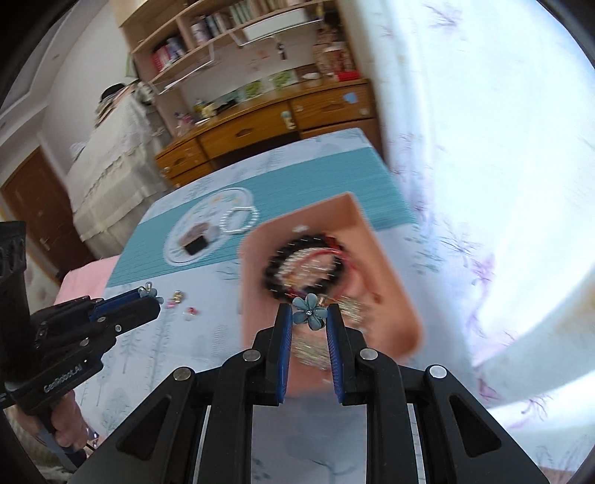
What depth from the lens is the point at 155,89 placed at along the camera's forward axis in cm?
85.9

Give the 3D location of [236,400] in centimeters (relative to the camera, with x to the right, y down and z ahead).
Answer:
(-2.1, 4.3, 5.6)

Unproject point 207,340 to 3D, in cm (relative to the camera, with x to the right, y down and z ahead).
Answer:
(-11.0, 9.5, 22.5)

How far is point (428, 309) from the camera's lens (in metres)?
0.18

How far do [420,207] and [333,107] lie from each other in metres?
0.58

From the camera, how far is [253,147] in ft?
3.23

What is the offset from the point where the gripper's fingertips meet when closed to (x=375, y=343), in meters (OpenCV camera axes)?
(0.055, 0.036, 0.041)

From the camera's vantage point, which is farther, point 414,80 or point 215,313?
point 414,80

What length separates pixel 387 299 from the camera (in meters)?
0.19

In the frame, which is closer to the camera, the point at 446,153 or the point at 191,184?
the point at 446,153

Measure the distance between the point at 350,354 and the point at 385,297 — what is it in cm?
12.5

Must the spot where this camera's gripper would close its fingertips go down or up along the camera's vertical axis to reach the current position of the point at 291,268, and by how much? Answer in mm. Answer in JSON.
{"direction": "up", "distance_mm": 23}

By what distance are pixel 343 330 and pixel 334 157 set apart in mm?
380

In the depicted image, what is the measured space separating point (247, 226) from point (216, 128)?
2.863 feet

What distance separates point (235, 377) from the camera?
6.5 cm

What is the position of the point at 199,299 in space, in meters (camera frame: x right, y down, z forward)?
(-0.138, 0.057, 0.268)

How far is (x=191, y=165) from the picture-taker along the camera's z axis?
3.460 feet

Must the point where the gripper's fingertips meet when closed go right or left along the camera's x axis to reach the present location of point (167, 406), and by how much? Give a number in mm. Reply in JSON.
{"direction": "left", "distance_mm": 46}

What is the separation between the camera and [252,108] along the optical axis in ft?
2.73

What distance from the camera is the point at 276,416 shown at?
15.5 centimetres

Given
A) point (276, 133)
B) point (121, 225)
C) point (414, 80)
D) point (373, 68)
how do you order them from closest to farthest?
point (414, 80) → point (373, 68) → point (276, 133) → point (121, 225)

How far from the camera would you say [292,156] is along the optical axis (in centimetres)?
46.0

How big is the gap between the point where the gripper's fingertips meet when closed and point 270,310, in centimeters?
9.8

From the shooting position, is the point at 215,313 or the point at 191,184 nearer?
the point at 215,313

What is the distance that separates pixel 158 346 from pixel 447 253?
20.28 inches

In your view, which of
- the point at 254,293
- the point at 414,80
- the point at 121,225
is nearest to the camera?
the point at 254,293

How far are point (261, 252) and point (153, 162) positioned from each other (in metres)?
1.37
